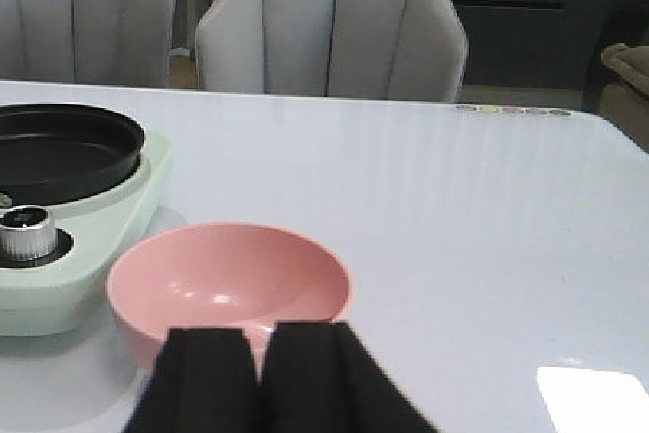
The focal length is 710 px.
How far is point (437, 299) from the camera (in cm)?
48.5
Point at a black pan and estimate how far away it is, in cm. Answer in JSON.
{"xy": [33, 153], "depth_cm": 55.3}
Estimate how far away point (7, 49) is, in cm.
171.8
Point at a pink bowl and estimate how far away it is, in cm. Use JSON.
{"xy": [215, 273], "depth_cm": 43.8}
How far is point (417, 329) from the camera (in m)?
0.451
